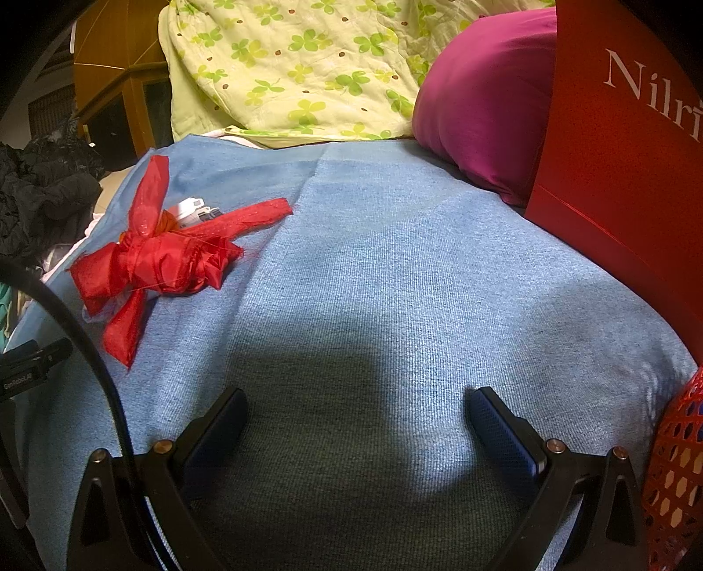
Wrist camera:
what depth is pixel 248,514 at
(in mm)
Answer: approximately 70 mm
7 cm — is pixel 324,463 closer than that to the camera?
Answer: nope
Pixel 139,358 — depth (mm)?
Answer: approximately 122 mm
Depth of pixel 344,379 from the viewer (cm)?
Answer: approximately 11 cm
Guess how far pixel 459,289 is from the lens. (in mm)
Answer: approximately 150 mm
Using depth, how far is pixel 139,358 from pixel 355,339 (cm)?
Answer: approximately 13 cm
